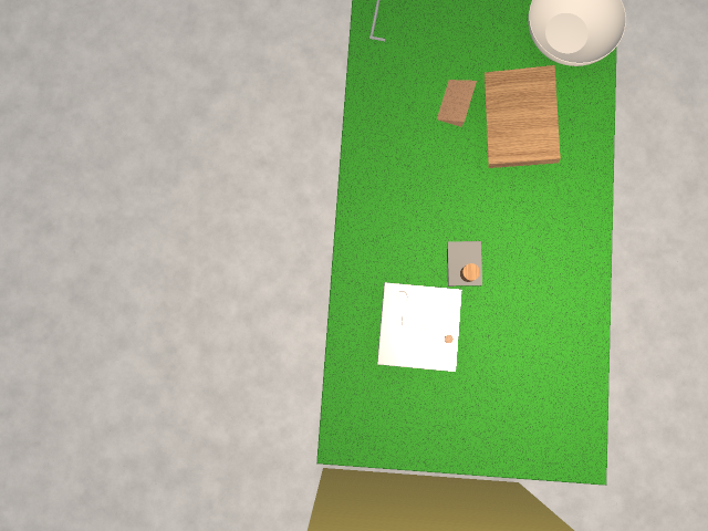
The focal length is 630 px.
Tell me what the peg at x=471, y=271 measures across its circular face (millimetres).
~31mm
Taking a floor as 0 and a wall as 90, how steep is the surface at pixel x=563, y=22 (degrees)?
~0°
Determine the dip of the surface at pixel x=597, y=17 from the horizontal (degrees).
~39°
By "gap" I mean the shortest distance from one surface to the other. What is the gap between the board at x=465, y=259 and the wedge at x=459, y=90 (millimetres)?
~223mm
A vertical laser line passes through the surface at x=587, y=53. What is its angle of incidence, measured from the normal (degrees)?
~38°
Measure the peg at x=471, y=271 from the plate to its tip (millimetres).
~33mm
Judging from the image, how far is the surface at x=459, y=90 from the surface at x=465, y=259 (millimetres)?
~324mm
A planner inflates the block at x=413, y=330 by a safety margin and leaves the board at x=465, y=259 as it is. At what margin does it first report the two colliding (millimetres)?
~7mm
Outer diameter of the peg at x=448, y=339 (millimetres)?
~16mm
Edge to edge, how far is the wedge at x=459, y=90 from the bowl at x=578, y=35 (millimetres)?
~125mm
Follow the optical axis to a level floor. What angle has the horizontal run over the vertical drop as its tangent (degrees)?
~7°
